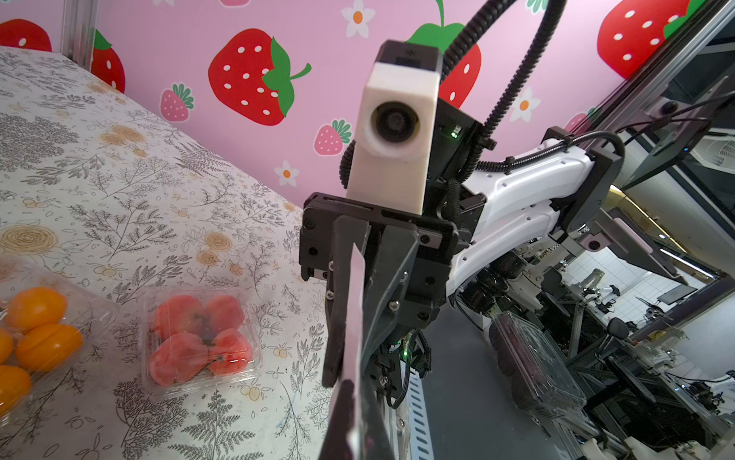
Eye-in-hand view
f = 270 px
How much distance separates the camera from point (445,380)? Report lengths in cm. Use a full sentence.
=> Relative to the camera, point (445,380) sits at a depth of 44.5cm.
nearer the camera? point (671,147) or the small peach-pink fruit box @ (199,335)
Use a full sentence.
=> In the depth comparison of point (671,147) and the small peach-pink fruit box @ (199,335), the closer one is the small peach-pink fruit box @ (199,335).
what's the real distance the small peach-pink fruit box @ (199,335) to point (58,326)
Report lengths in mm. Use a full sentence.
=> The distance separating the small peach-pink fruit box @ (199,335) and point (58,326) is roughly 94mm.
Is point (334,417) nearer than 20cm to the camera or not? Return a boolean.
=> True
